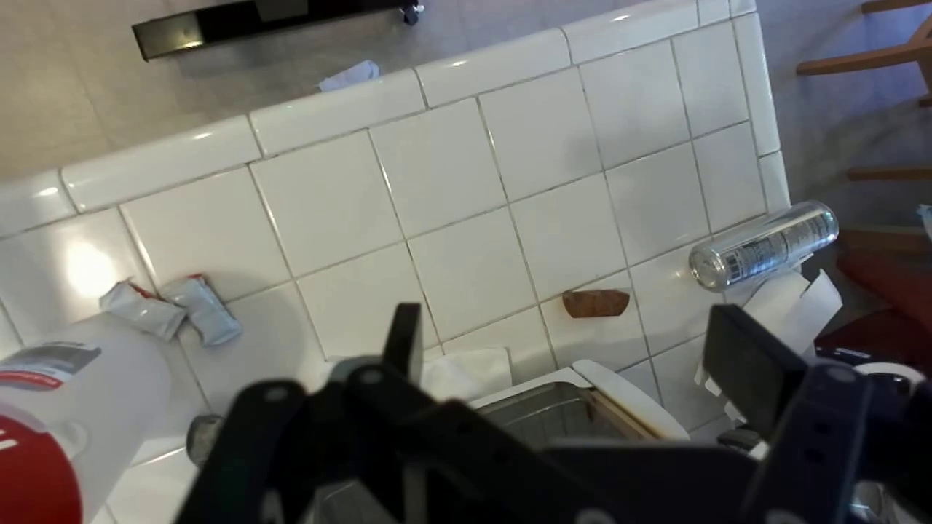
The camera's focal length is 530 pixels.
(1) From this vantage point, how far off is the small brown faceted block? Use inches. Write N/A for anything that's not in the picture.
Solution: About 22.2 inches.
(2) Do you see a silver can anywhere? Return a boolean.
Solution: True
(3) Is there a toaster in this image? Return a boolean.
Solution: False
